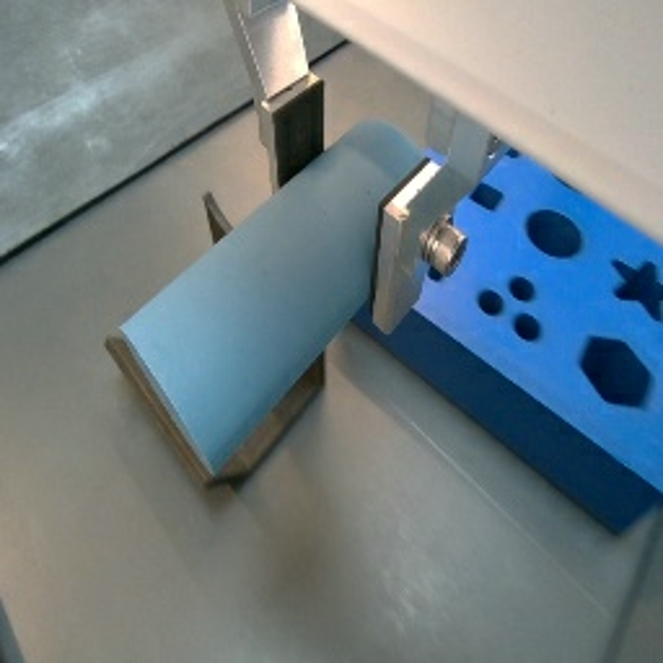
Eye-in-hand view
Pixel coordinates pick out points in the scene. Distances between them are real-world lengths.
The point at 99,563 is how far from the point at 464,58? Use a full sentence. The estimated distance from the point at 99,563 to the point at 464,58 is 28.3 cm.
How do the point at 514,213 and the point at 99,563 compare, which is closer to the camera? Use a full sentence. Between the point at 99,563 and the point at 514,213, the nearer to the camera turns out to be the point at 99,563.
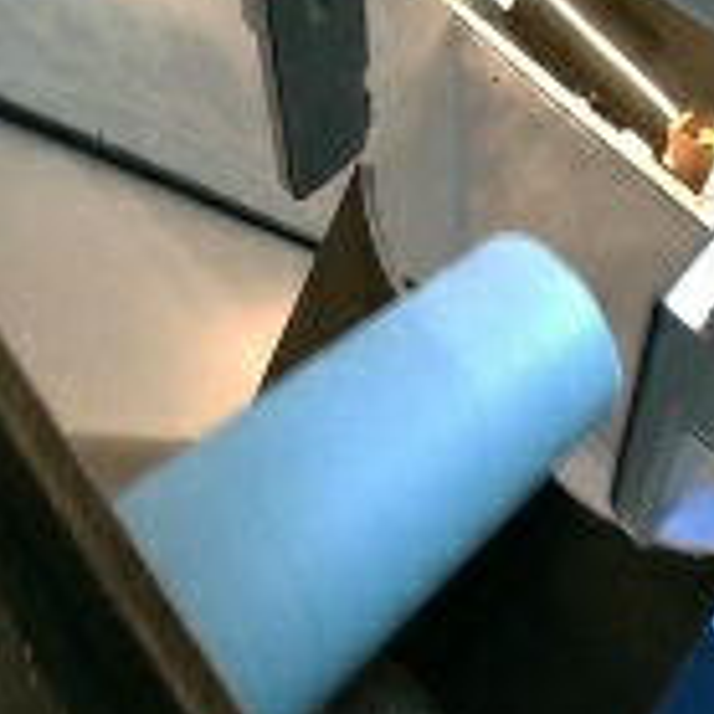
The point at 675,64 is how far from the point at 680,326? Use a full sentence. The estimated distance from the point at 675,64 to the point at 680,326 is 444.7 cm.
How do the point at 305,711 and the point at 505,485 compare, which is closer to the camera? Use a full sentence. Between the point at 505,485 and the point at 305,711, the nearer to the camera turns out to be the point at 305,711.
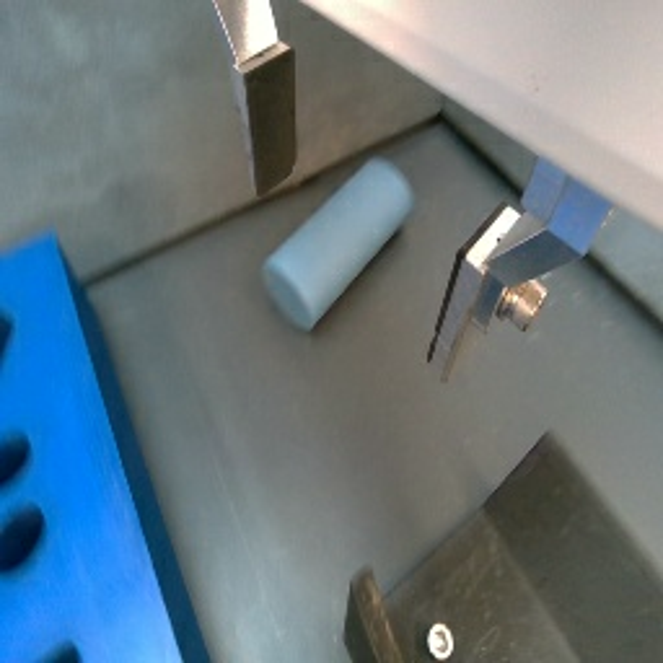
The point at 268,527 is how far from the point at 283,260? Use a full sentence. The estimated distance from the point at 268,527 to the point at 283,260 is 10.7 cm.
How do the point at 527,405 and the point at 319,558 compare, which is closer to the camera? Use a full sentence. Between the point at 319,558 and the point at 527,405, the nearer to the camera turns out to be the point at 319,558.
